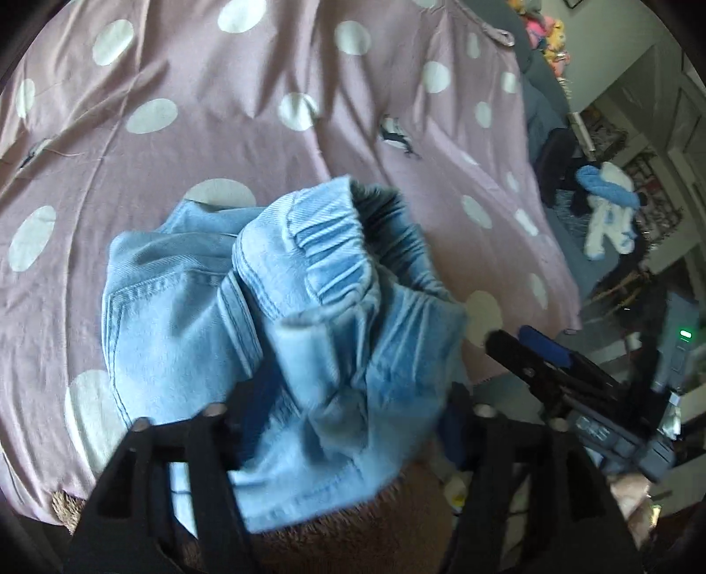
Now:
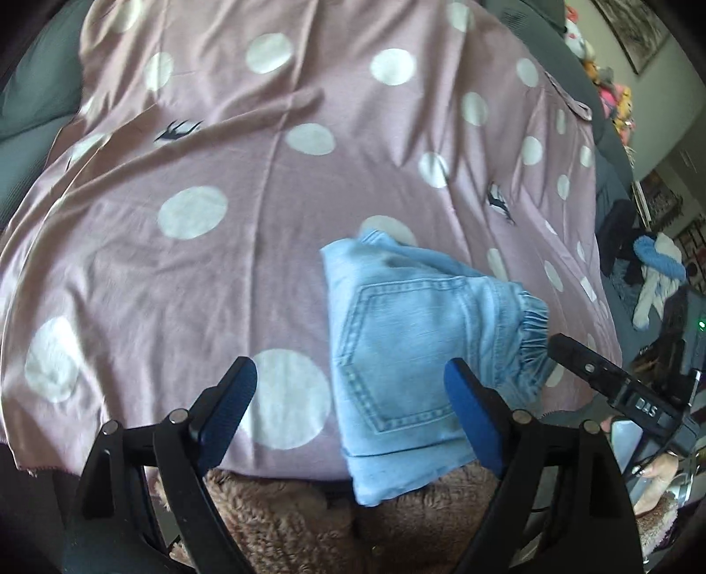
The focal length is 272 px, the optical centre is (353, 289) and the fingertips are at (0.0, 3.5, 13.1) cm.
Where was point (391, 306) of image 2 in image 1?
[142, 313]
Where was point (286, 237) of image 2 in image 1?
[98, 238]
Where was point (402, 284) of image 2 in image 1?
[156, 281]
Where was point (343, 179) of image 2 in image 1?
[177, 149]
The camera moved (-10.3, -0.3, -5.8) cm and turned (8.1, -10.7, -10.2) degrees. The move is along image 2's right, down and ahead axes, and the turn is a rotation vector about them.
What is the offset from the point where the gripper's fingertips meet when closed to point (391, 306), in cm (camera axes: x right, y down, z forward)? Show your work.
Same point in image 1: (142, 313)
Lens distortion: too large to triangulate
Depth ≈ 17.8 cm
Right of the camera = (x - centre x) × depth / focal length = (391 - 353) × 17.8 / 272 = 2.5 cm
Down from the camera = (y - centre y) × depth / focal length = (306 - 289) × 17.8 / 272 = 1.1 cm
From the fingertips = (right, down, depth) - fingertips = (2.5, 1.1, 17.8) - (0.0, 3.5, 13.1) = (2.5, -2.4, 4.7) cm
Between the fingers? no
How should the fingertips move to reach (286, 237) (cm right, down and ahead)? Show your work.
Same point in image 1: (98, 238)
Lens distortion: too large to triangulate
Depth ≈ 23.9 cm
Right of the camera ≈ -6.1 cm
Down from the camera ≈ -4.7 cm
From the fingertips = (right, down, depth) - fingertips = (-6.1, -4.7, 23.9) - (0.0, 3.5, 13.1) = (-6.1, -8.2, 10.8) cm
Between the fingers? no
